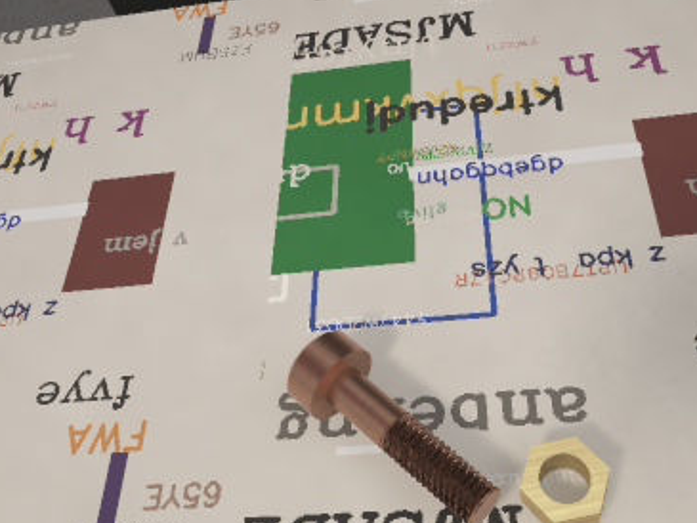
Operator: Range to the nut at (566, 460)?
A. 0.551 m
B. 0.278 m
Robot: B
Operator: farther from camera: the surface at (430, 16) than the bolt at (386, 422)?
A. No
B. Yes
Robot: B
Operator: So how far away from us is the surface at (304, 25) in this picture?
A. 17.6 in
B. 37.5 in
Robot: A
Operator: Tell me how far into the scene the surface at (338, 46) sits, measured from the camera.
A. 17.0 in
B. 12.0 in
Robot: A
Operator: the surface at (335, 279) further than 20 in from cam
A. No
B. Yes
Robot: A
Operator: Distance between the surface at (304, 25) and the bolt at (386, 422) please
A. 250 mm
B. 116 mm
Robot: A
